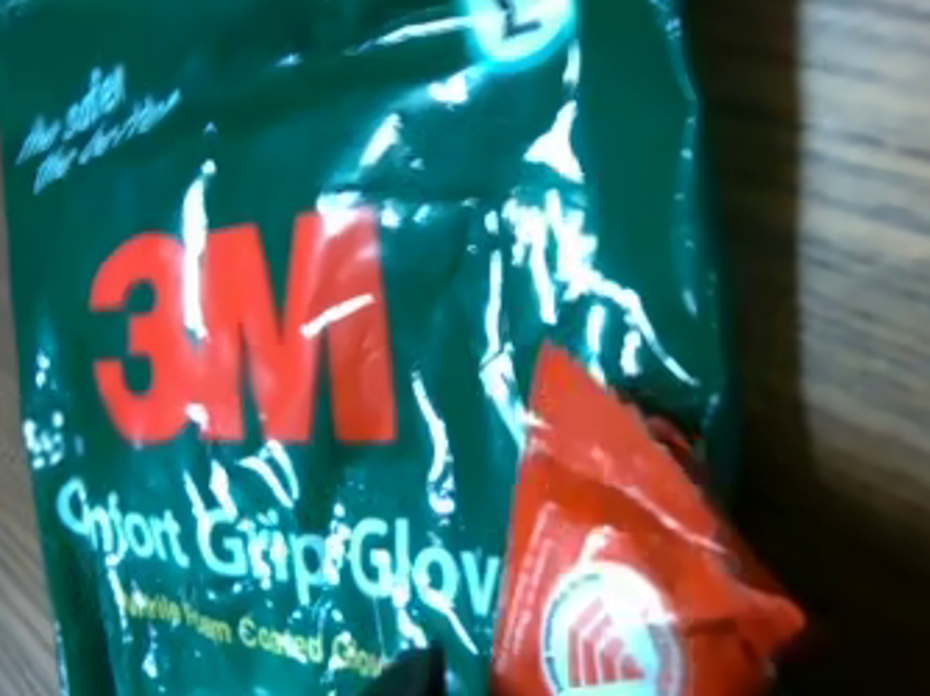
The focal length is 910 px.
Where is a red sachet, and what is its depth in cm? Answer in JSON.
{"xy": [619, 599], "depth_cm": 7.8}
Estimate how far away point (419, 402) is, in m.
0.106
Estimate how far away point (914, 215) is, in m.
0.085
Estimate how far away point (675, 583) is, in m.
0.076
